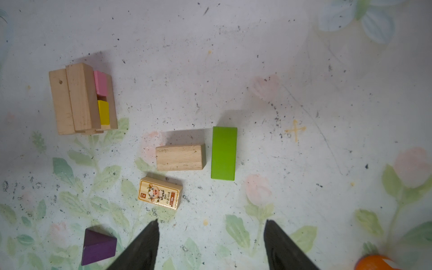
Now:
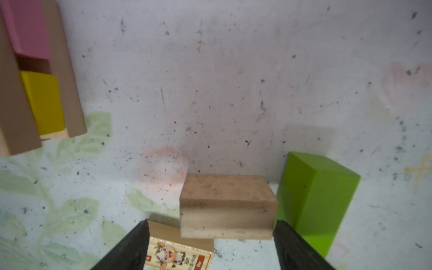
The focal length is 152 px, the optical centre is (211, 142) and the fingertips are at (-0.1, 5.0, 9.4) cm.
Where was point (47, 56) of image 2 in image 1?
[106, 95]
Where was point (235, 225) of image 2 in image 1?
[182, 160]
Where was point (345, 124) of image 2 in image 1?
[241, 109]
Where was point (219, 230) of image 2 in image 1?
[175, 164]
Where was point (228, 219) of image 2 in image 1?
[178, 158]
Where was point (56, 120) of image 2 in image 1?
[107, 119]
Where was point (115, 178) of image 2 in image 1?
[129, 152]
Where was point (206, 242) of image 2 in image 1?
[176, 184]
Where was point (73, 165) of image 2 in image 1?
[110, 146]
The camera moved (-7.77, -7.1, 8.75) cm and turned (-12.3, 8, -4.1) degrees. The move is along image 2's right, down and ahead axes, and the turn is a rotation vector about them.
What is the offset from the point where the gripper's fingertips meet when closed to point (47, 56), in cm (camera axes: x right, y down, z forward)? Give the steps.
Same point in image 1: (106, 95)
Lens distortion: small
Corrected for the turn = (106, 95) rotated by (12.3, -8, 4.1) degrees = (62, 37)
Parallax in y = 37 - 56 = -19 px
Pixels from centre = 37 - 142 = -105 px
Depth = (focal length · move down - pixels from centre · move ahead) / parallax = (152 · (-7.1) - (-105) · 8.75) / (-19) = (-1079.2 - (-918.75)) / (-19) = -160.45 / (-19) = 8.4 cm
Right of the camera ≈ -9.1 cm
Down from the camera ≈ -4.6 cm
Offset = (right, down, depth) - fingertips = (-9.1, -4.6, 8.4) - (-0.1, 5.0, 9.4) = (-9.0, -9.6, -1.0) cm
Between the fingers? no
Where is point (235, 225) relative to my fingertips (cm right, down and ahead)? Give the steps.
Same point in image 1: (182, 160)
Lens distortion: small
Corrected for the turn = (182, 160) rotated by (12.3, -8, 4.1) degrees = (159, 124)
Parallax in y = 124 - 225 = -101 px
Pixels from centre = 124 - 142 = -18 px
Depth = (focal length · move down - pixels from centre · move ahead) / parallax = (152 · (-7.1) - (-18) · 8.75) / (-101) = (-1079.2 - (-157.5)) / (-101) = -921.7 / (-101) = 9.1 cm
Right of the camera ≈ 1.5 cm
Down from the camera ≈ 4.6 cm
Offset = (right, down, depth) - fingertips = (1.5, 4.6, 9.1) - (-0.1, 5.0, 9.4) = (1.6, -0.4, -0.3) cm
Between the fingers? yes
